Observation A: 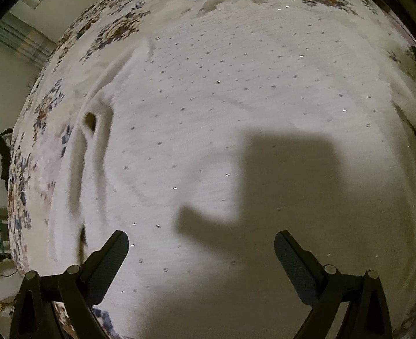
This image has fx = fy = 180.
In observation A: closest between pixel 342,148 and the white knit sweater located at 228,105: Pixel 342,148.
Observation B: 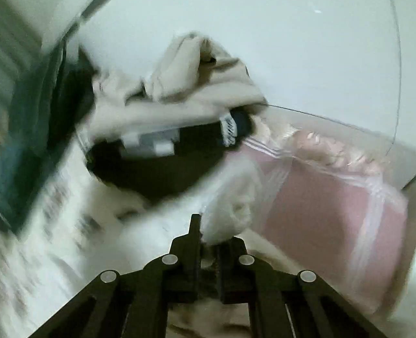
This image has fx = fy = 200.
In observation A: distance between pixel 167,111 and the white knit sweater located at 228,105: 7 centimeters.
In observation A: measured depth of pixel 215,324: 13 centimeters.
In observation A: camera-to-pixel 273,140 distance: 17 centimeters.
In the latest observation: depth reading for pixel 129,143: 30 centimeters.
